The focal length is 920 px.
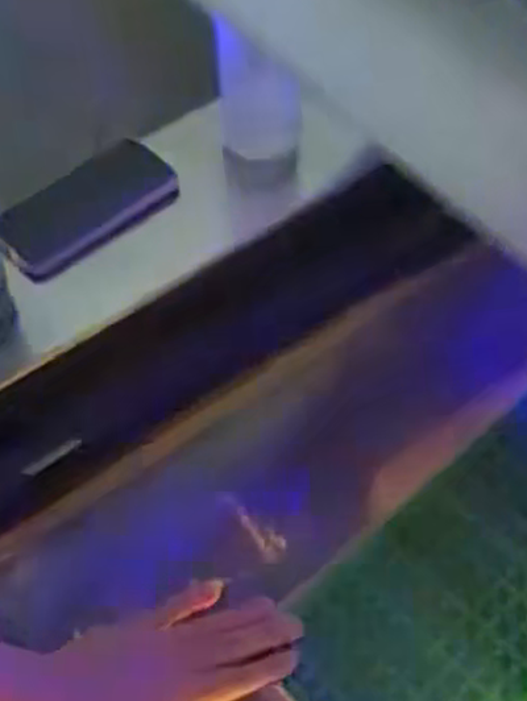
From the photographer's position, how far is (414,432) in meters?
0.864

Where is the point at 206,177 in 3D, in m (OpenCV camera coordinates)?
(-0.051, -0.153, 0.838)

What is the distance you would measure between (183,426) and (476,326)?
0.954ft

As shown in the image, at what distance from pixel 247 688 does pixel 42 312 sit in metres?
0.382

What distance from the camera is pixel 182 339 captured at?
751 mm

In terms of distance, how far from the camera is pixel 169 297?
75.4 centimetres

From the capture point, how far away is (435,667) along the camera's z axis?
61.5 centimetres

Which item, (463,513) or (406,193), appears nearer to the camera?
(463,513)

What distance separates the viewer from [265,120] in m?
0.828

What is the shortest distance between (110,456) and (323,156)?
1.050 feet

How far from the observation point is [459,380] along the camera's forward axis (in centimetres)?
85.2

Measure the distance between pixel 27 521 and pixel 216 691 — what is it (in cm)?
20.5

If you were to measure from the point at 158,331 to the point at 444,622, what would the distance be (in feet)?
1.040

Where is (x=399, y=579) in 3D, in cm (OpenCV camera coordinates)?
(9.7, 16.2, 64.6)

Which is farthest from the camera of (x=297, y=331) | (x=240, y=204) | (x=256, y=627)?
(x=240, y=204)

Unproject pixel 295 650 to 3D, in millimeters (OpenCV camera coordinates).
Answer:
(22, 204, 613)

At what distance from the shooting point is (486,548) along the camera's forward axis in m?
0.664

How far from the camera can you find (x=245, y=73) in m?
0.833

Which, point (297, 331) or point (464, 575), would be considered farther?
point (297, 331)

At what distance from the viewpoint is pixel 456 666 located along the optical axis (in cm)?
61.6

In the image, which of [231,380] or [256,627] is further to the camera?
[231,380]

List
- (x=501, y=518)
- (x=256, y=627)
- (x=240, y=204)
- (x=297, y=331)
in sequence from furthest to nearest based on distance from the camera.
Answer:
(x=240, y=204), (x=297, y=331), (x=501, y=518), (x=256, y=627)

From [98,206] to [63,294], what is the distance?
0.087 m
